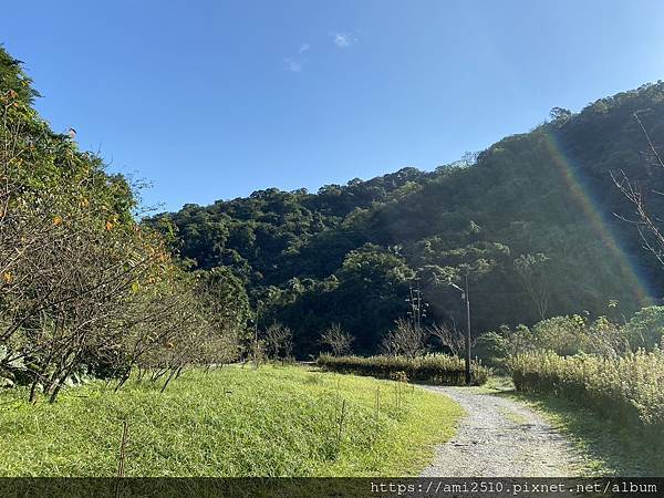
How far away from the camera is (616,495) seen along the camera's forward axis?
5773 mm

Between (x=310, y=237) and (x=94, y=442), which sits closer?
(x=94, y=442)

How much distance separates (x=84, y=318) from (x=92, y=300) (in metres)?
0.29

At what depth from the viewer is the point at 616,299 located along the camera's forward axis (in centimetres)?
3912

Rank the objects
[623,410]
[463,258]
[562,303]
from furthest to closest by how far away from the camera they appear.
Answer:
[463,258]
[562,303]
[623,410]

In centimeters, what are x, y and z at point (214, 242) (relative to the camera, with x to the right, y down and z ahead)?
(-1293, -67, 5212)

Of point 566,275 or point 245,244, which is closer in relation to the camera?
point 566,275

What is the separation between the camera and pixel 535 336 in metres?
28.6

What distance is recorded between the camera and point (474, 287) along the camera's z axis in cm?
4841

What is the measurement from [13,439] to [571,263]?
152 feet

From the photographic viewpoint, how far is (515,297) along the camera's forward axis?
1815 inches

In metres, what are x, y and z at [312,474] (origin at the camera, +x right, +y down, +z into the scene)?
(-0.27, 3.12, 6.57)

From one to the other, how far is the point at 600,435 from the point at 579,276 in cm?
3761

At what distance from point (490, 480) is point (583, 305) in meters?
40.0

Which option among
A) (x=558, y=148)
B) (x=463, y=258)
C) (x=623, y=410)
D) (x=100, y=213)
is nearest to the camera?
(x=100, y=213)

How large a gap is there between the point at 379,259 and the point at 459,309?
11344 mm

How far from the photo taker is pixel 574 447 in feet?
29.0

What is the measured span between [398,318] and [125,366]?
3914 centimetres

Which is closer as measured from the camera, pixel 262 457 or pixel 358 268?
pixel 262 457

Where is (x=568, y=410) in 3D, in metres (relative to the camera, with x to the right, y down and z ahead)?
(6.82, 4.65, 13.71)

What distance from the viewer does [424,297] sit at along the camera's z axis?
162 feet

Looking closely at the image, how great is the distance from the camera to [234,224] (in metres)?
59.1

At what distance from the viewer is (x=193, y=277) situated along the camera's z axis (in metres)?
17.7
